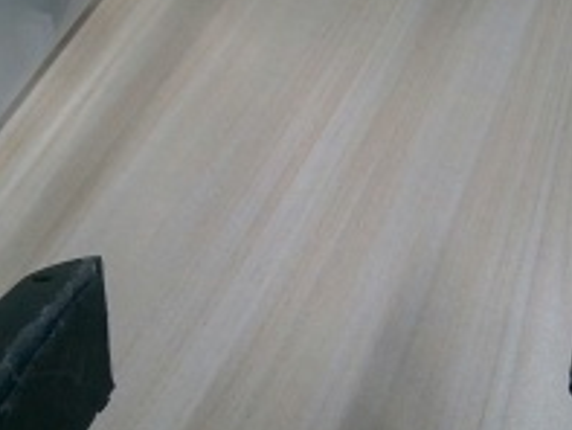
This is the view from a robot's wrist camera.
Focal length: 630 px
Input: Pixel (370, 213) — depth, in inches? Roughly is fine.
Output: 6
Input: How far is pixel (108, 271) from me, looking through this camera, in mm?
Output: 147
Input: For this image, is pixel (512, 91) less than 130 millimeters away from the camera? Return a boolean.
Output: False
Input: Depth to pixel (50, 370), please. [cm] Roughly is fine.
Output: 7
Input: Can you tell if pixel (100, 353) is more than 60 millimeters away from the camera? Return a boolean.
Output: True
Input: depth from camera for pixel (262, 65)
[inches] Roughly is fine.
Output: 7
